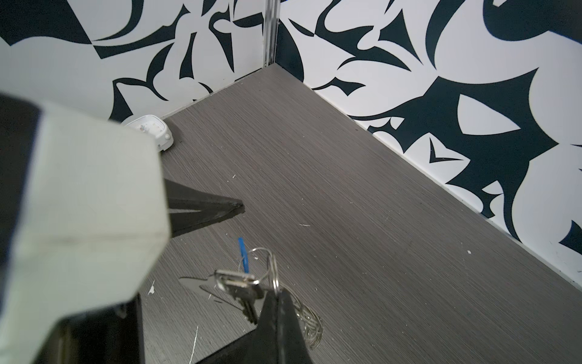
How do point (345,96) and point (409,99) compare, which is closer to the camera?
a. point (345,96) b. point (409,99)
-> b. point (409,99)
How do point (449,89) and point (368,151) compare, which is closer to the camera?
a. point (449,89) b. point (368,151)
-> a. point (449,89)
Range to point (433,218)?
a. 0.324 m b. 0.469 m
-> b. 0.469 m
Please verify whether the lens is less than 0.2 m from point (264,206).
a. No b. Yes
-> a. No
Along the viewing direction, how far away is point (395,79)?
a. 0.495 m b. 0.907 m c. 3.043 m d. 1.661 m
-> a. 0.495 m
